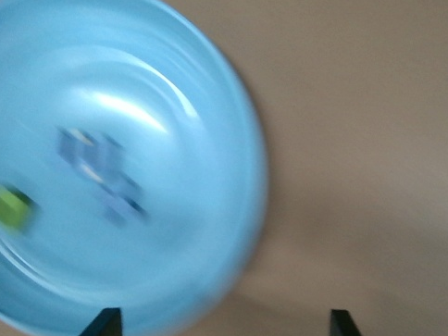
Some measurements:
1. Which way is the green letter located at [9, 204], left or right of the gripper jaws? Reply in plain English.
The green letter located at [9, 204] is positioned to the gripper's left.
2. What tool-frame translation puts the tip on the blue plate located at [181, 247]? Reply in plain English.
To land the fingertips on the blue plate located at [181, 247], translate the gripper 0.029 m to the left, 0.027 m up and 0.050 m forward.
3. Up-down offset from the TCP line to the blue letter located at [102, 173], per the wrist camera? Reply in plain English.
Relative to where the jaws point in the wrist view, the blue letter located at [102, 173] is 0.070 m up.
4. In the approach direction, what's the distance between the fingertips and the blue letter located at [102, 173]? Reply in plain English.
Ignoring sideways offset, the blue letter located at [102, 173] is ahead of the fingertips along the gripper's pointing direction by 0.053 m.
5. Side offset from my fingertips to the blue letter located at [102, 173]? Reply in plain English.
With respect to the gripper tips, the lateral displacement of the blue letter located at [102, 173] is 0.076 m to the left.
